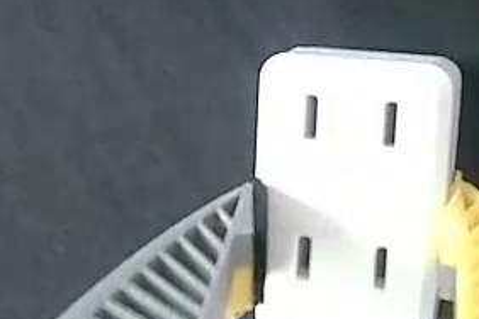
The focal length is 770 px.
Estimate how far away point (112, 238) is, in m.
0.189
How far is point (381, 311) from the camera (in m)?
0.125
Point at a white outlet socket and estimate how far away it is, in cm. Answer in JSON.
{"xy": [357, 141], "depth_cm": 12.3}
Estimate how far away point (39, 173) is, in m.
0.193
